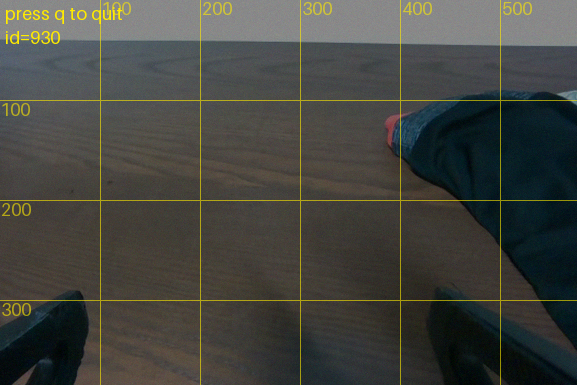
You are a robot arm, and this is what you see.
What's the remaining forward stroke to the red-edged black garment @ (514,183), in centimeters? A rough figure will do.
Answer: 18 cm
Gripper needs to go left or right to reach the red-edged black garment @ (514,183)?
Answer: right
